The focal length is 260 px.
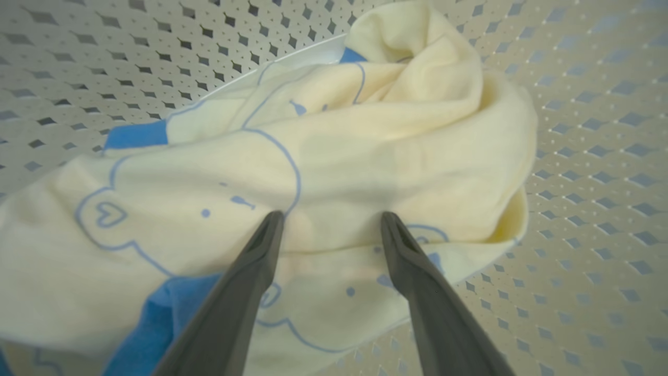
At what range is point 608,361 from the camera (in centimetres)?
9.9

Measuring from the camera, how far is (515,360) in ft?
0.427
